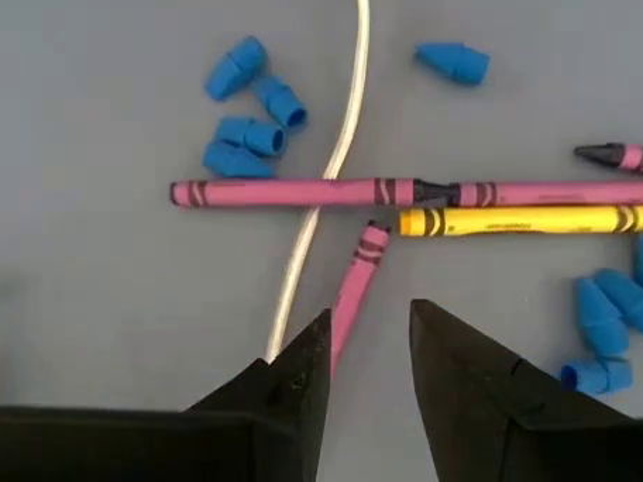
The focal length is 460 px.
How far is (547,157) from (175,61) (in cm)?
13.3

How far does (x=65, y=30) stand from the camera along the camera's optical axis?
16.5cm

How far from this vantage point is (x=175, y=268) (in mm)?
153

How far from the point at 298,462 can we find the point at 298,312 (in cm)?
8.9

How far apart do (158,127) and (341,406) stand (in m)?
0.113

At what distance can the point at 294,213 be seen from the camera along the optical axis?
154 millimetres

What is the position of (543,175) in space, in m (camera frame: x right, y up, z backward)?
(0.074, 0.022, -0.153)

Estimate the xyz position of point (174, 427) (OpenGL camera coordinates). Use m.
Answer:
(-0.011, -0.014, -0.035)

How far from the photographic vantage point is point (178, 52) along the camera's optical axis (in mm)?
162

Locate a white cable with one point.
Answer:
(350, 124)

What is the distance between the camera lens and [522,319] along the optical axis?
0.147 meters

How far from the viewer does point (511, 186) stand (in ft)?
0.479

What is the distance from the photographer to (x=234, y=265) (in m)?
0.152

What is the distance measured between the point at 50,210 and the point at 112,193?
0.023 meters

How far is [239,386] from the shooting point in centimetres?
6.5
